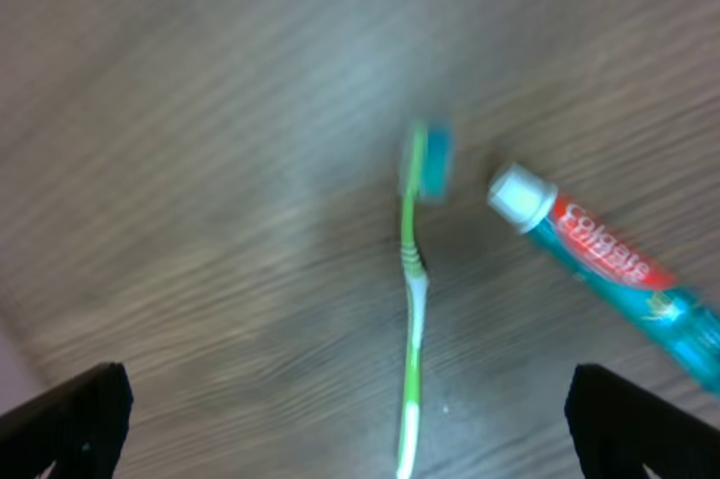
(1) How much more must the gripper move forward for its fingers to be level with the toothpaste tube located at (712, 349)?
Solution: 9.7 centimeters
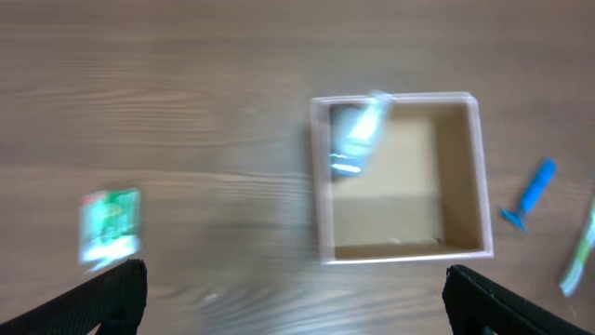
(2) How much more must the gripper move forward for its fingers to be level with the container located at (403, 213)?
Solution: 28.9 centimeters
